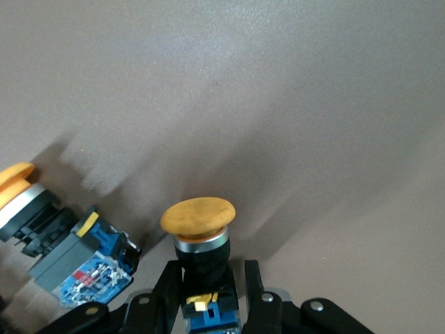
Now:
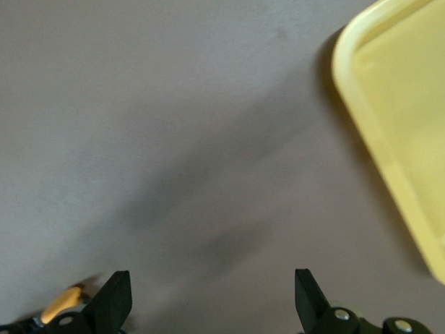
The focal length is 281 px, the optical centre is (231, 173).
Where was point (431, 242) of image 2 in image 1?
out of view
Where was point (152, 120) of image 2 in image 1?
out of view
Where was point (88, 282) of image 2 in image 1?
[50, 156]
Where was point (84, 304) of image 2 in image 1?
[45, 189]
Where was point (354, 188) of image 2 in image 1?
out of view
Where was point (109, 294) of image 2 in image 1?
on the gripper
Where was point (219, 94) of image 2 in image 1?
out of view
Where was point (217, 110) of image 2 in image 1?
out of view
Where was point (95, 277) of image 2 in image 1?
[62, 142]
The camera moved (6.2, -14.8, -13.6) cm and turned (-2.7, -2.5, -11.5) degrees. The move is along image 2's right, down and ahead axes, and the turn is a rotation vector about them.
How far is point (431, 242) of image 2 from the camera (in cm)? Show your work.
In image 1: out of view, so can't triangulate
Depth by eye ≈ 24.2 cm
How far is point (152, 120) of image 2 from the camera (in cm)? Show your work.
In image 1: out of view, so can't triangulate
Depth by eye ≈ 23.8 cm
